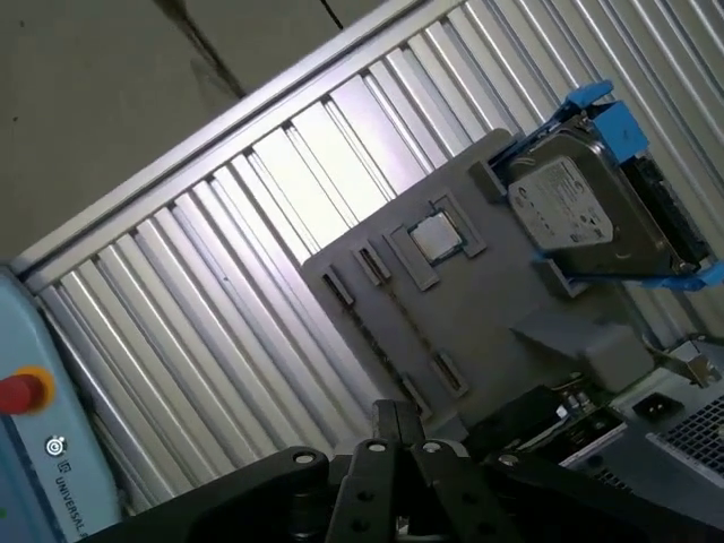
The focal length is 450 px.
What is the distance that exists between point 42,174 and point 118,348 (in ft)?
3.095

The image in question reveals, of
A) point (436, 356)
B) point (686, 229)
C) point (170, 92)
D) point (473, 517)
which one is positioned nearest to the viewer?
point (473, 517)

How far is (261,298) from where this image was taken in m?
0.379

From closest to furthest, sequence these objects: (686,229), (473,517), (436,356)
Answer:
(473,517)
(686,229)
(436,356)

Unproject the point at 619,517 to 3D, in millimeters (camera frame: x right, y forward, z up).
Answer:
(47, 81, -44)

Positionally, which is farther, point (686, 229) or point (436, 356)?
point (436, 356)

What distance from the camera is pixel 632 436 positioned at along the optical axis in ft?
1.013

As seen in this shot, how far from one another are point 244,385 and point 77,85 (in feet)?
3.449

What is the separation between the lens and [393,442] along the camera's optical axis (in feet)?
0.384

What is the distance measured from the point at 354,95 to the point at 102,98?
965 millimetres

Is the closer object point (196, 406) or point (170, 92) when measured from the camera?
point (196, 406)

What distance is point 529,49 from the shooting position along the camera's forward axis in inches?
14.61

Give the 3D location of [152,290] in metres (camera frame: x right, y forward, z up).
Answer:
(-0.179, 0.379, -0.011)

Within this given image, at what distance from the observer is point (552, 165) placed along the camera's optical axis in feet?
0.880

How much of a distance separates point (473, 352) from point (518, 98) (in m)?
0.215

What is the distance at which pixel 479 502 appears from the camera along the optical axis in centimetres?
8.3

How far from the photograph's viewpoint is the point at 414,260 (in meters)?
0.362

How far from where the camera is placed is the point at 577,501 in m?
0.087

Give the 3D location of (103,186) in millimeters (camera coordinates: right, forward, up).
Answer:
(-634, 1083, 222)

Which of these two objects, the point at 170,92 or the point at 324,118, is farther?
the point at 170,92

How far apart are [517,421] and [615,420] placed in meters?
0.082

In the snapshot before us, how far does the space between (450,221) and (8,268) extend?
37.1 centimetres

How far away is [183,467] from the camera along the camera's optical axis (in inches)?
15.08
